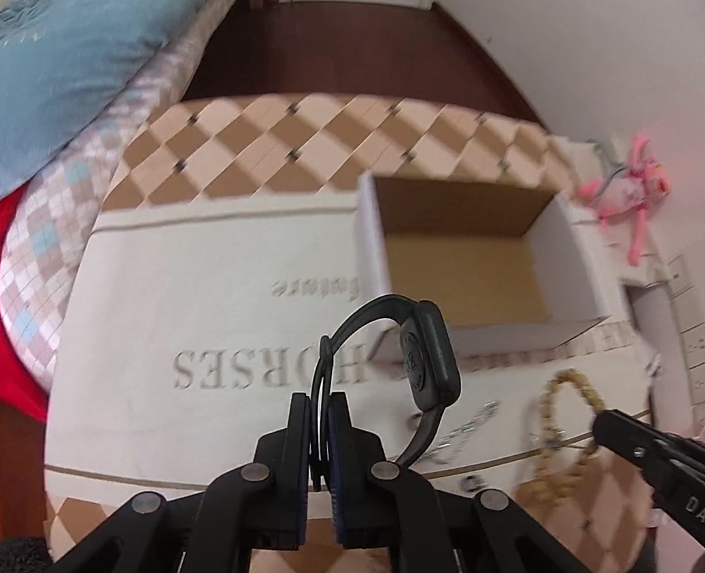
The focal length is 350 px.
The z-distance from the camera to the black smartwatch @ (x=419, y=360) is 11.8 centimeters.
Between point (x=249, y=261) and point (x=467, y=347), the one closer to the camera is point (x=467, y=347).
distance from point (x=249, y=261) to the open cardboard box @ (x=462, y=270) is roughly 18.2 centimeters
